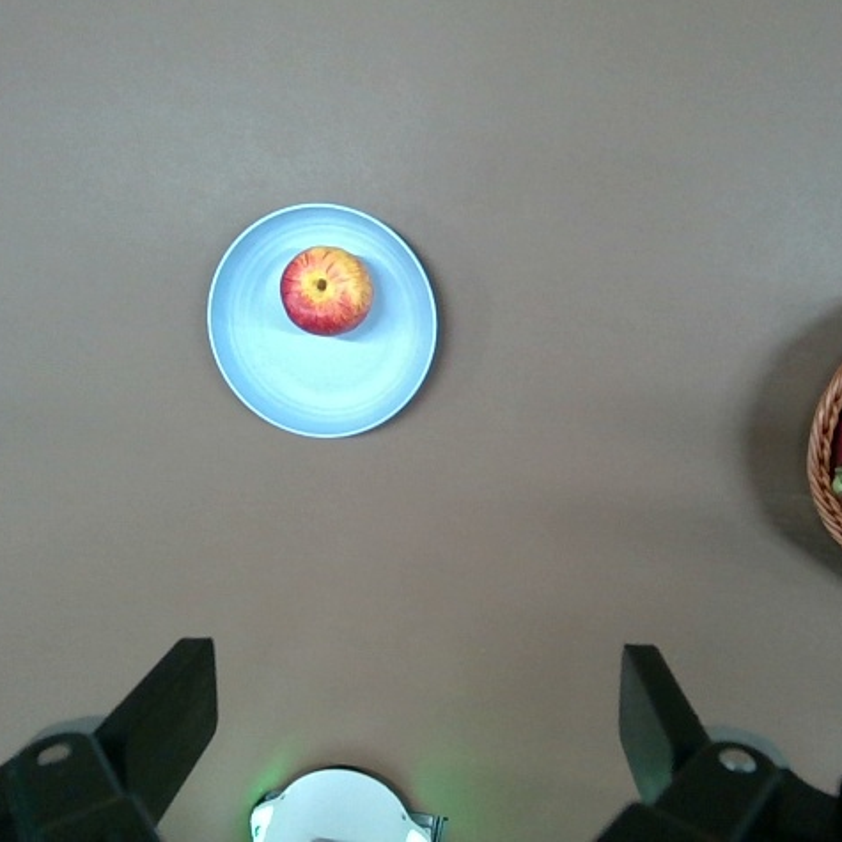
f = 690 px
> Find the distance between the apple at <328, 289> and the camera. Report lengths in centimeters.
Approximately 53.9 cm.
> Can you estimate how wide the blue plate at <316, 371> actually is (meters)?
Approximately 0.199 m.
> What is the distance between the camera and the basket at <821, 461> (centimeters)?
Approximately 55.0 cm.
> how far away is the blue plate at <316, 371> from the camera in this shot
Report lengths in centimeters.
Approximately 60.6 cm.
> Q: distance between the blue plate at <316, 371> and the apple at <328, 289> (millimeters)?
Approximately 92 mm.
